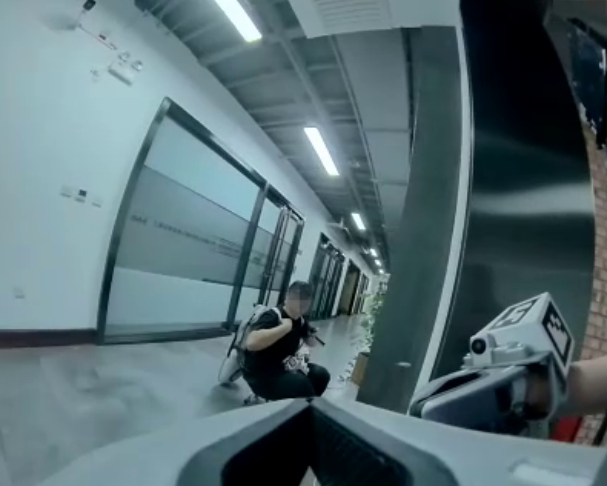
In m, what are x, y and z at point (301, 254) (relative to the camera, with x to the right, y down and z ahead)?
(-0.035, 0.245, 5.051)

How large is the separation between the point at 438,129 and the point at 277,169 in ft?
11.439

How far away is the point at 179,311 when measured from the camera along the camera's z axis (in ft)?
8.703

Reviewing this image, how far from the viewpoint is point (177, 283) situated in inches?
102.90

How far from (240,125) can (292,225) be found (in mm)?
2232

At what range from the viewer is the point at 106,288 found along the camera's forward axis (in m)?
1.802

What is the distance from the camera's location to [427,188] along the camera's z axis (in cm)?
85.1

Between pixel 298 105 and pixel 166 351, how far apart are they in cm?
334.7

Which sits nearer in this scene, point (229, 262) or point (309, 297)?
point (309, 297)

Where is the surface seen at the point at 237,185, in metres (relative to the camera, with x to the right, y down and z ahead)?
(-0.959, -0.859, 3.380)

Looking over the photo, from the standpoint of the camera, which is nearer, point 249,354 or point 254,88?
point 249,354

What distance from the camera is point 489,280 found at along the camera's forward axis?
587mm

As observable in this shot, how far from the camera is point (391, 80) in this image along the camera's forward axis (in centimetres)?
184.1

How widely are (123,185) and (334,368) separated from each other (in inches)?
128.03

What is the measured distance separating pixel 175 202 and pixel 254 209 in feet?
4.716

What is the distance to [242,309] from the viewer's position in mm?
3783

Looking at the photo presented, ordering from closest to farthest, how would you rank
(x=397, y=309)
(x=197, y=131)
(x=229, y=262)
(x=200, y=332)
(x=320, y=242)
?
(x=397, y=309) < (x=197, y=131) < (x=200, y=332) < (x=229, y=262) < (x=320, y=242)

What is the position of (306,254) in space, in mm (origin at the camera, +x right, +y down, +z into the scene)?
(67, 250, 5156)

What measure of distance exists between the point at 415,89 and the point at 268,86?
5.564 feet

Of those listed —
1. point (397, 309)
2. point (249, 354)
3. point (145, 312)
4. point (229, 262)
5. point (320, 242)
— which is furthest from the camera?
point (320, 242)

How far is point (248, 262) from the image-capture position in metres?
3.811

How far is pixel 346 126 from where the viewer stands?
3083 millimetres

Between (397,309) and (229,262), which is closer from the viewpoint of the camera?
(397,309)
